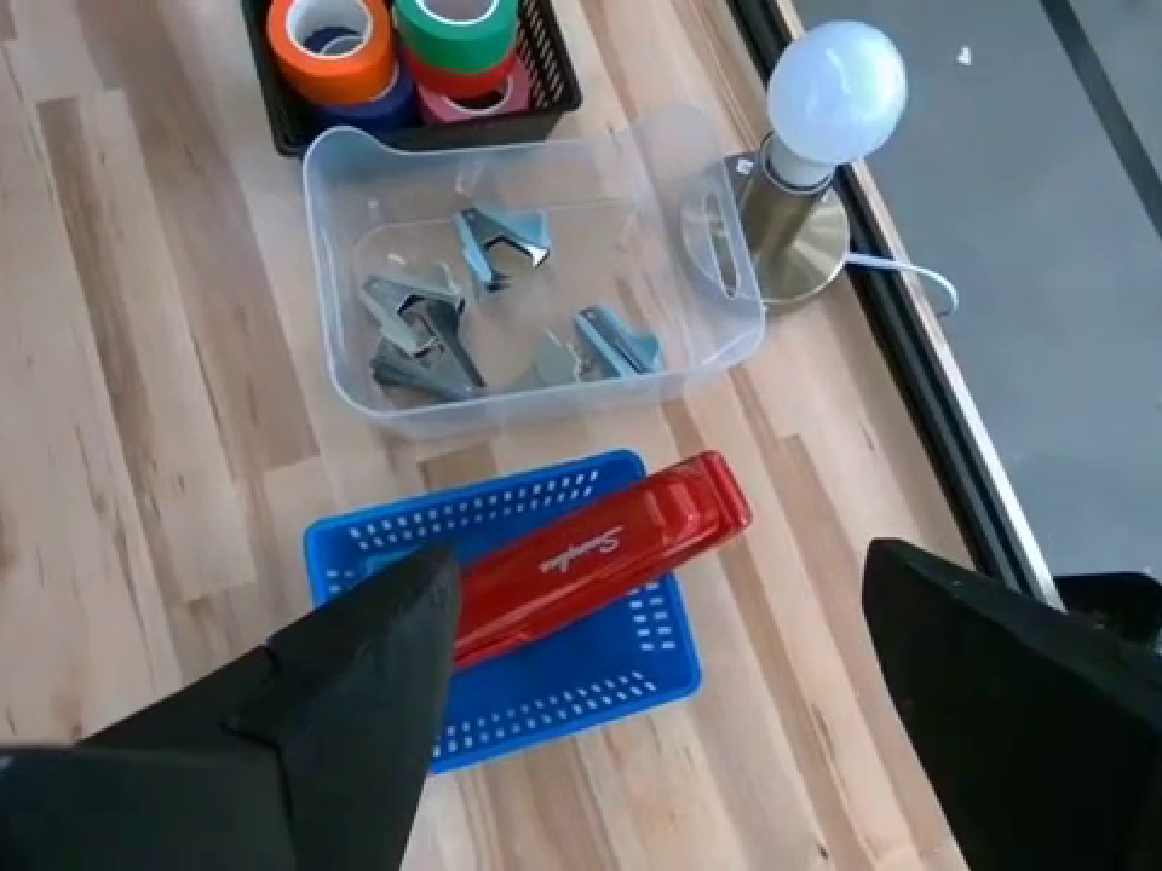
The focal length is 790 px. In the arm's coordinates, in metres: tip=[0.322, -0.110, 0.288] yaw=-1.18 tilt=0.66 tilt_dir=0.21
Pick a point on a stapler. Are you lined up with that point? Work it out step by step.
Stapler: at (599, 562)
Where the gripper would land if it went straight down: (554, 632)
Gap right in the image ~ 0.013 m
Gap up in the image ~ 0.025 m
Image right, in the arm's axes = (cos(yaw), sin(yaw)) = (cos(-1.18), sin(-1.18)) = (0.381, -0.925)
Image up, in the arm's axes = (-sin(yaw), cos(yaw)) = (0.925, 0.381)
Move = gap right * image right + gap up * image up = 0.013 * (0.381, -0.925) + 0.025 * (0.925, 0.381) = (0.028, -0.002) m
Target = tip + move = (0.322, -0.110) + (0.028, -0.002) = (0.350, -0.112) m
Distance to move = sqrt(0.028**2 + (-0.002)**2) = 0.028 m
Lined up (within 0.02 m)? 0.028 >= 0.02, so no
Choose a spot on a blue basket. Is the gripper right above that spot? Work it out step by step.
Blue basket: at (541, 690)
Where the gripper would land if it went straight down: (554, 632)
Gap right in the image ~ -0.001 m
Gap up in the image ~ -0.024 m
Image right, in the arm's axes = (cos(yaw), sin(yaw)) = (cos(-1.18), sin(-1.18)) = (0.381, -0.925)
Image up, in the arm's axes = (-sin(yaw), cos(yaw)) = (0.925, 0.381)
Move = gap right * image right + gap up * image up = -0.001 * (0.381, -0.925) + (-0.024) * (0.925, 0.381) = (-0.023, -0.008) m
Target = tip + move = (0.322, -0.110) + (-0.023, -0.008) = (0.299, -0.118) m
Distance to move = sqrt((-0.023)**2 + (-0.008)**2) = 0.024 m
Lined up (within 0.02 m)? 0.024 >= 0.02, so no
